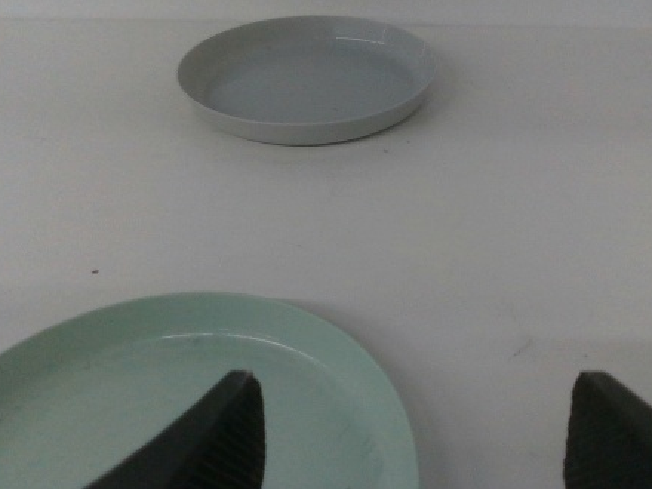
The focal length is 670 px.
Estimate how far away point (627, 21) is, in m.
0.586
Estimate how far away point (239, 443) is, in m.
0.100
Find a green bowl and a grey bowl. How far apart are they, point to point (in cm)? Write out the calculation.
Green bowl: at (132, 400), depth ≈ 27.2 cm
Grey bowl: at (305, 79), depth ≈ 51.7 cm
Offset in the image plane ≈ 19.5 cm
Depth offset = 51.7 − 27.2 = 24.5 cm
Total distance = √(offset in the image plane² + depth offset²) = √(19.5² + 24.5²) = 31.3 cm
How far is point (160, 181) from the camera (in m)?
0.404
